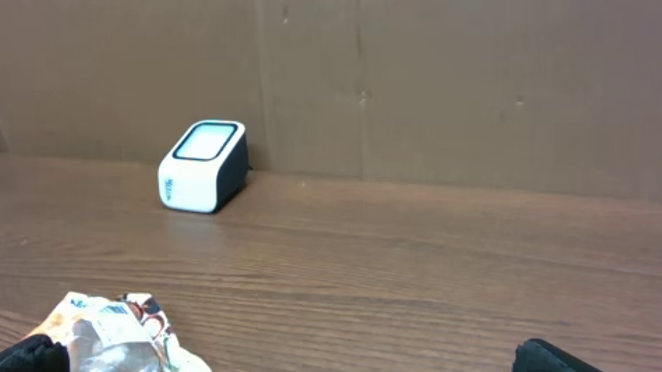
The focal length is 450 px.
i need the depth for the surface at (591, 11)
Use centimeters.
Close to 50.8 centimeters.
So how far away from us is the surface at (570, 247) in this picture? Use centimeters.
Maybe 47.8 centimeters.
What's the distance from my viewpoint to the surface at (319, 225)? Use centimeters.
Maybe 54.0 centimeters.
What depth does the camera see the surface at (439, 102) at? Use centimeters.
That's 59.1 centimeters.
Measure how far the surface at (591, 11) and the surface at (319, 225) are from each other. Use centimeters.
Looks like 37.7 centimeters.
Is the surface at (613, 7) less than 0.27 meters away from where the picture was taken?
Nope.
